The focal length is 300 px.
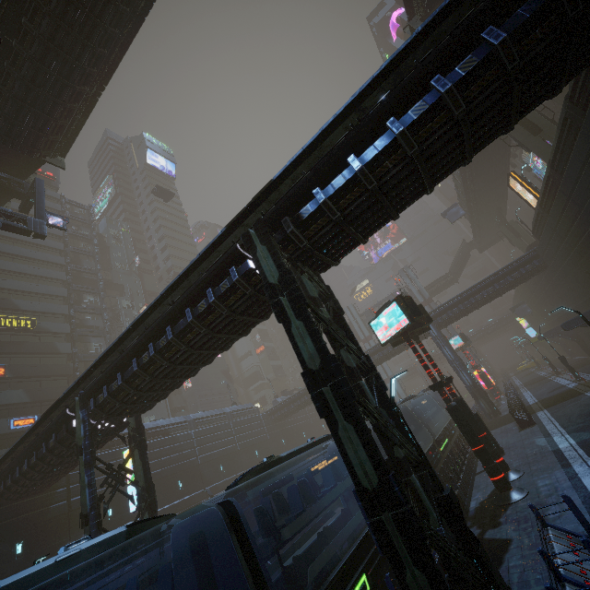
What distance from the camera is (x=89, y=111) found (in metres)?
20.6

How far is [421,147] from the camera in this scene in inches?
316

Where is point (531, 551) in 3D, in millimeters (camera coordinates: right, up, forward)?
(6757, -7336, 8430)

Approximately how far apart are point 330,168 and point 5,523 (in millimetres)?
29968

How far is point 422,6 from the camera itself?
66.4 feet

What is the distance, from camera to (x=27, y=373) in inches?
1315

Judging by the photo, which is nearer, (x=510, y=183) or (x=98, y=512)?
(x=98, y=512)

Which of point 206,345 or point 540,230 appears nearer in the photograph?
point 206,345

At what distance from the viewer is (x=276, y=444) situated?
1676 inches

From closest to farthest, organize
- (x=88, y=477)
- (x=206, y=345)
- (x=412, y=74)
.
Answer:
1. (x=412, y=74)
2. (x=206, y=345)
3. (x=88, y=477)

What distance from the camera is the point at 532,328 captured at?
60.9 metres

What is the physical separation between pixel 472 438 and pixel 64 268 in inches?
2197

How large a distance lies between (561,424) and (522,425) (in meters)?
3.44

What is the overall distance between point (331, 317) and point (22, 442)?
68.3 feet

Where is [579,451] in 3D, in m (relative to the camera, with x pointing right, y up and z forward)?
(12.74, -7.00, 13.21)

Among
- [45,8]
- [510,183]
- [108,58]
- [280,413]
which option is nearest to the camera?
[45,8]

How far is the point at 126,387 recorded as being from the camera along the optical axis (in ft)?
44.0

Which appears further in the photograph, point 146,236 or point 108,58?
point 146,236

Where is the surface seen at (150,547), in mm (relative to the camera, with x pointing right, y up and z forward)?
(-7053, -12326, 14422)

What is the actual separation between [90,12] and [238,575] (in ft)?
81.5

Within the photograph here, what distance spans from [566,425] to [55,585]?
34.2 m

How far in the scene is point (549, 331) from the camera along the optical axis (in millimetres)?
38250

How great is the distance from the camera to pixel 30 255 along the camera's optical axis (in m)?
41.7
